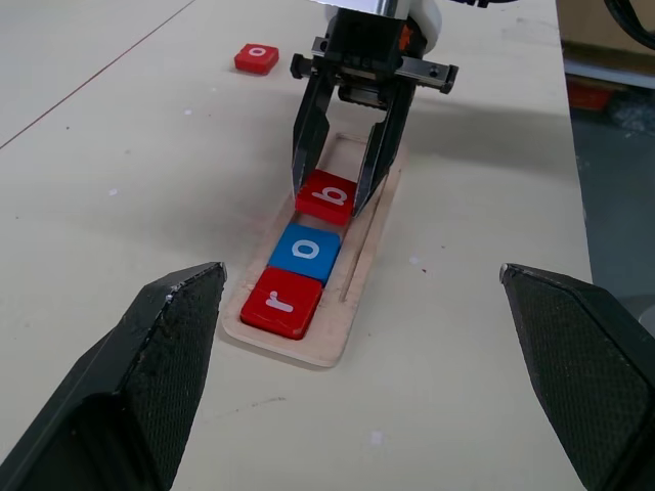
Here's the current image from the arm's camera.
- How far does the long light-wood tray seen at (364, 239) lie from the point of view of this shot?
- 218 mm.
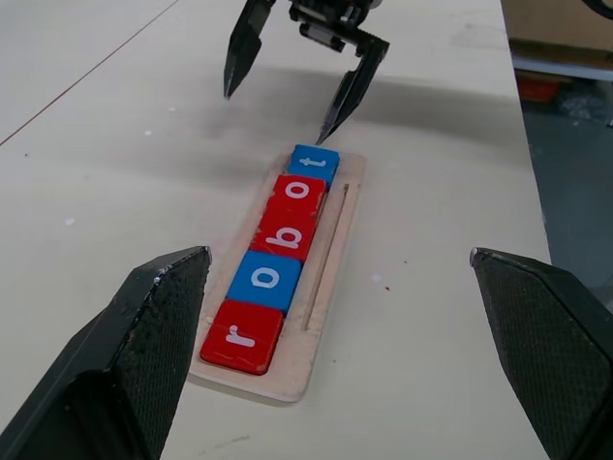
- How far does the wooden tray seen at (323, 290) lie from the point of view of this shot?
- 193 mm.
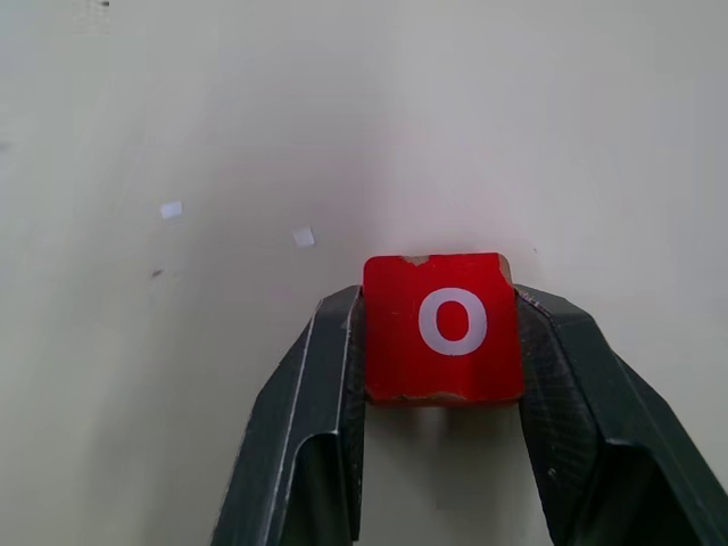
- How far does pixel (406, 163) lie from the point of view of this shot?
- 128 mm.
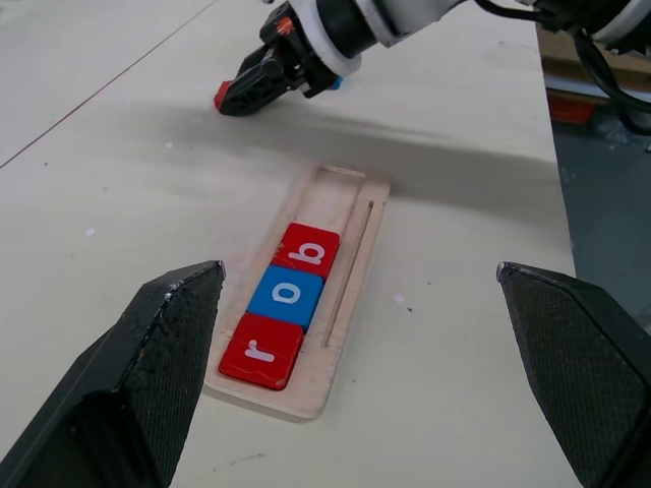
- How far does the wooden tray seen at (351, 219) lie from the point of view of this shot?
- 242 mm.
